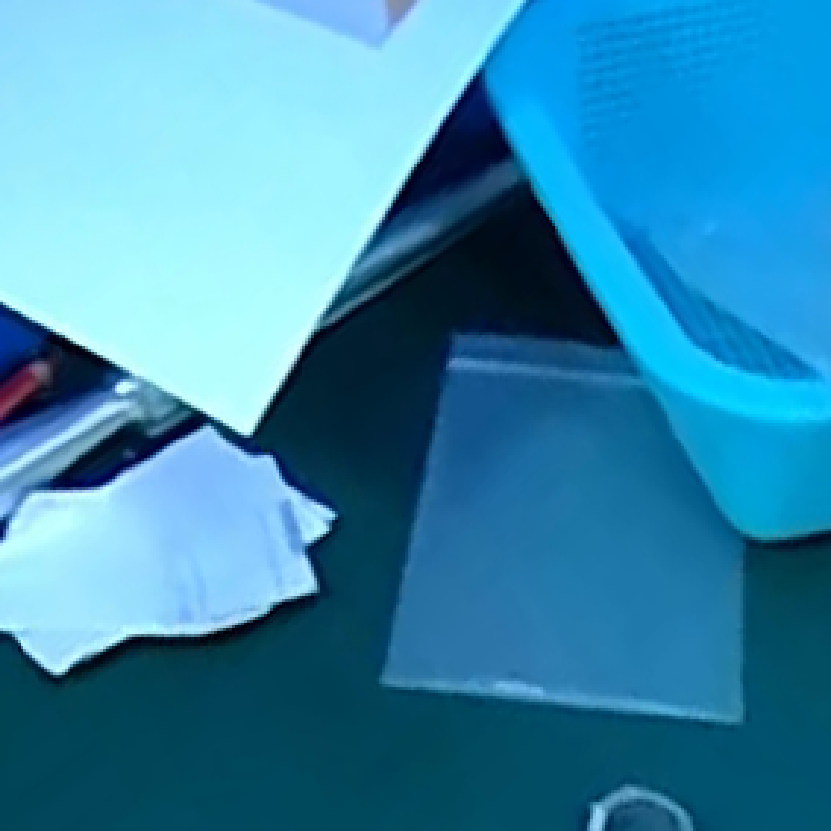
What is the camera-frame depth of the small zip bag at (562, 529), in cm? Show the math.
Edge pixels: (562, 341), (562, 707)
Actual size across the view: about 9.2 cm
Apparent size = 707 - 341 = 366 px
Focal length: about 1870 px
Depth = focal length * actual size / apparent size = 1870 * 9.2 / 366 = 47.0 cm
